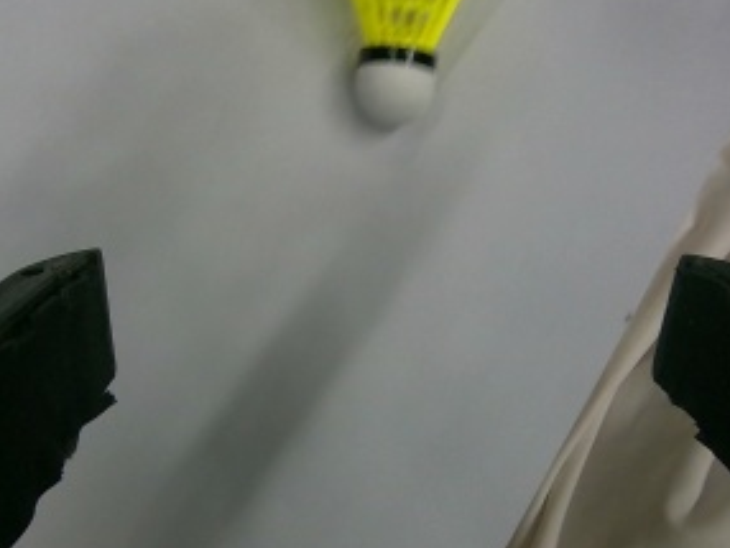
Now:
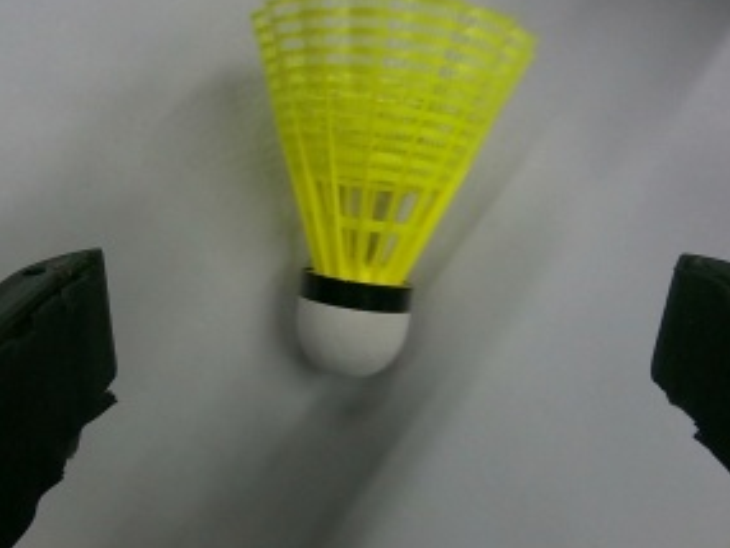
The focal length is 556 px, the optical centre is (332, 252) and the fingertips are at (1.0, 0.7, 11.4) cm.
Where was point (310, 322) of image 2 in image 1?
[365, 81]
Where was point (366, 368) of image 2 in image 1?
[407, 114]
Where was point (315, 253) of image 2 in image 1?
[369, 33]
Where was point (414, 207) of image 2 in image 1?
out of view
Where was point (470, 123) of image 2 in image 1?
out of view
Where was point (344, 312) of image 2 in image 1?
[392, 68]
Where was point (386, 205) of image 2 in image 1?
out of view
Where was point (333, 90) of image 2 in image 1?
out of view
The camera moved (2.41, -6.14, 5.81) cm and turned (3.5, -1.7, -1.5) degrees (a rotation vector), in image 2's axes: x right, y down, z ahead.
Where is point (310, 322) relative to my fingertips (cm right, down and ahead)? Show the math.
In image 1: (365, 81)
Lens distortion: small
Without the rotation = (365, 81) rotated by (-3.5, 1.7, 1.5) degrees = (385, 118)
Parallax in y = 118 - 322 = -204 px
Pixels from centre = 118 - 252 = -134 px
Depth = (focal length · move down - pixels from centre · move ahead) / parallax = (556 · (-6.14) - (-134) · 5.81) / (-204) = (-3413.84 - (-778.54)) / (-204) = -2635.3 / (-204) = 12.9 cm
Right of the camera = (x - centre x) · depth / focal length = (310 - 332) · 12.9 / 556 = -0.5 cm
Down from the camera = (y - centre y) · depth / focal length = (322 - 252) · 12.9 / 556 = 1.6 cm
Offset = (right, down, depth) - fingertips = (-0.5, 1.6, 12.9) - (1.0, 0.7, 11.4) = (-1.5, 0.9, 1.5) cm
Would closing now pinch that exact spot? maybe
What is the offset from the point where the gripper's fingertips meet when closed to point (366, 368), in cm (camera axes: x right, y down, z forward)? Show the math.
In image 1: (407, 114)
Lens distortion: small
Without the rotation = (407, 114) rotated by (-3.5, 1.7, 1.5) degrees = (426, 151)
Parallax in y = 151 - 368 = -217 px
Pixels from centre = 151 - 252 = -101 px
Depth = (focal length · move down - pixels from centre · move ahead) / parallax = (556 · (-6.14) - (-101) · 5.81) / (-217) = (-3413.84 - (-586.81)) / (-217) = -2827.03 / (-217) = 13.0 cm
Right of the camera = (x - centre x) · depth / focal length = (366 - 332) · 13.0 / 556 = 0.8 cm
Down from the camera = (y - centre y) · depth / focal length = (368 - 252) · 13.0 / 556 = 2.7 cm
Offset = (right, down, depth) - fingertips = (0.8, 2.7, 13.0) - (1.0, 0.7, 11.4) = (-0.2, 2.0, 1.6) cm
Would closing now pinch that exact spot? no
